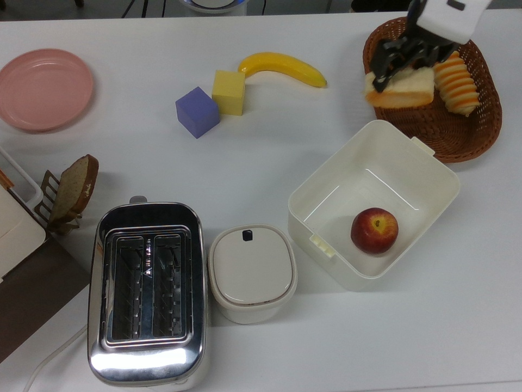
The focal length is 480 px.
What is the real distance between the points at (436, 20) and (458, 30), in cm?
2.7
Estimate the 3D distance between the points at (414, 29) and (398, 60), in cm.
6.1
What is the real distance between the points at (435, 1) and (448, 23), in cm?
3.0
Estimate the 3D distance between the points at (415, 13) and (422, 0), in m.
0.020
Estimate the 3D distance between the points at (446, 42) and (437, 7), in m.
0.096
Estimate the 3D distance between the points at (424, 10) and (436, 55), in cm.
16.3
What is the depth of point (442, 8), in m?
0.556
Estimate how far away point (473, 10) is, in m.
0.558
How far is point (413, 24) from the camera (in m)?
0.642
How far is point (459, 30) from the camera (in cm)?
55.7
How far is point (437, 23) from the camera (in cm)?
55.9
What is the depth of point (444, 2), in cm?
55.8
